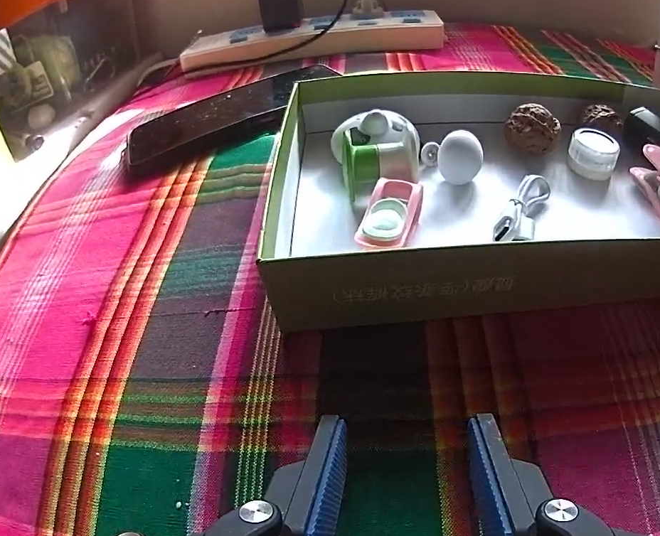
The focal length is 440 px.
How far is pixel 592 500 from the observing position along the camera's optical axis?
9.5cm

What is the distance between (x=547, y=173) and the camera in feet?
0.663

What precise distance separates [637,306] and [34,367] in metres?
0.256

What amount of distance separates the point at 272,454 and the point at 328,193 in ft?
0.405

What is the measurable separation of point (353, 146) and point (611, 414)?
14.7 centimetres

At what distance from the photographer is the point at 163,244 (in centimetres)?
20.5

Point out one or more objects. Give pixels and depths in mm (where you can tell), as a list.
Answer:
- shallow green cardboard box (520, 278): 131 mm
- dark phone (225, 118): 270 mm
- green-and-white reel (372, 150): 183 mm
- white cable (521, 207)
- power strip (370, 37): 364 mm
- pink-and-green case (390, 214): 155 mm

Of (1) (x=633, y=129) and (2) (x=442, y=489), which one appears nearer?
(2) (x=442, y=489)

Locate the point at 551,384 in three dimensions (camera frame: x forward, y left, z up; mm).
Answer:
(124, -71, -37)

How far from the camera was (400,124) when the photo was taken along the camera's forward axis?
0.690ft

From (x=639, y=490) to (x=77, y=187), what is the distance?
1.123ft

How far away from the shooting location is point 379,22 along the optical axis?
1.211 feet

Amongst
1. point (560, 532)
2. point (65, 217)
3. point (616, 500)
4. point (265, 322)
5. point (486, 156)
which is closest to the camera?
point (560, 532)

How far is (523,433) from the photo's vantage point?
115 mm

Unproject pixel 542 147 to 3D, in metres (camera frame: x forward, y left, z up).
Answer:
(0.200, -0.106, 0.065)

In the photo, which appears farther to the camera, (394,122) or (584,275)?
(394,122)

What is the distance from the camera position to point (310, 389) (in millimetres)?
138

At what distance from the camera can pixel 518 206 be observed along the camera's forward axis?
0.172 m
